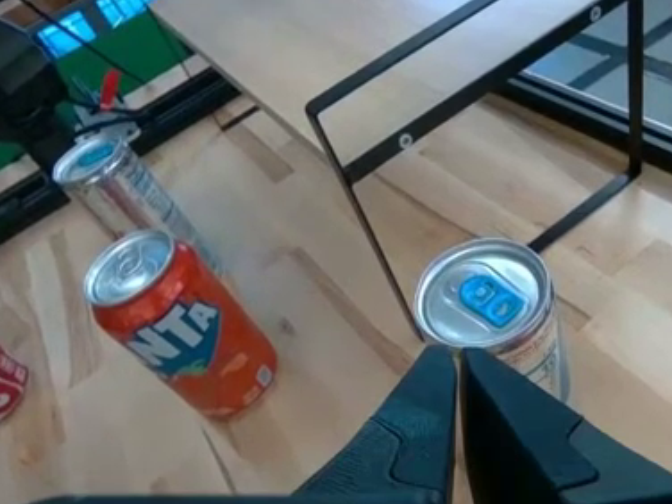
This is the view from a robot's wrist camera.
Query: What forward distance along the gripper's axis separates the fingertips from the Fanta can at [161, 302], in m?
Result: 0.185 m
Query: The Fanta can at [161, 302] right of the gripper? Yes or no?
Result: no
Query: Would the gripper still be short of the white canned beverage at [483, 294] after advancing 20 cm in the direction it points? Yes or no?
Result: no
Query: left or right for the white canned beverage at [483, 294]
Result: right
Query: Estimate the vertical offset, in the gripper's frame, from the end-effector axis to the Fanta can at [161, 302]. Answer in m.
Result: down by 0.064 m
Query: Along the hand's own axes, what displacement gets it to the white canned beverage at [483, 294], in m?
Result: right by 0.015 m, down by 0.025 m, forward by 0.102 m
